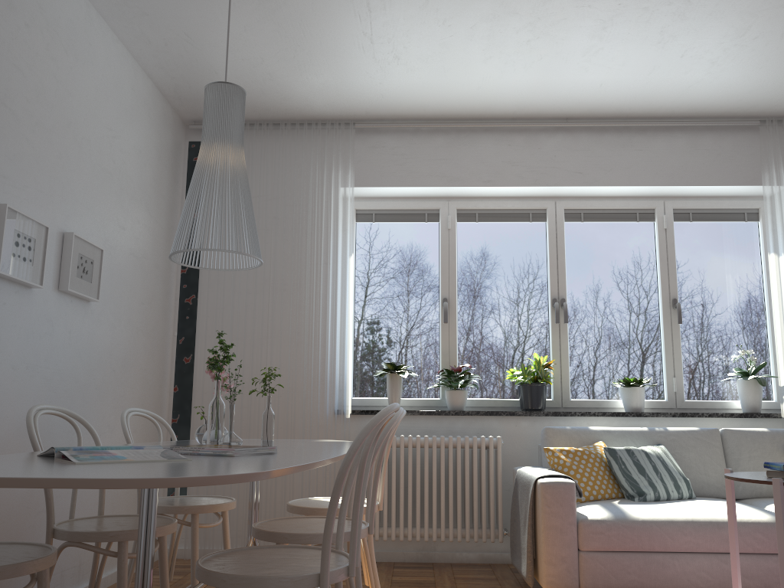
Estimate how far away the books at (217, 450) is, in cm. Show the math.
Edge pixels: (170, 450), (277, 450)
True span ≈ 31.1 cm
Span in the image = 277 - 170 = 107 px
Focal length ≈ 680 px
Distance = focal length × true span / span in the image = 680 × 31.1 / 107 = 197.6 cm
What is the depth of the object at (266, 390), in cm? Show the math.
Edge pixels: (275, 367), (261, 444)
True span ≈ 29.0 cm
Span in the image = √((275 - 261)² + (444 - 367)²) = 78 px
Distance = focal length × true span / span in the image = 680 × 29.0 / 78 = 252.8 cm
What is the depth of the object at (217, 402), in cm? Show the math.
Edge pixels: (221, 366), (221, 443)
True span ≈ 29.8 cm
Span in the image = 443 - 366 = 77 px
Distance = focal length × true span / span in the image = 680 × 29.8 / 77 = 263.2 cm
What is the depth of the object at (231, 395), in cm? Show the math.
Edge pixels: (231, 364), (231, 444)
True span ≈ 28.1 cm
Span in the image = 444 - 364 = 80 px
Distance = focal length × true span / span in the image = 680 × 28.1 / 80 = 238.8 cm
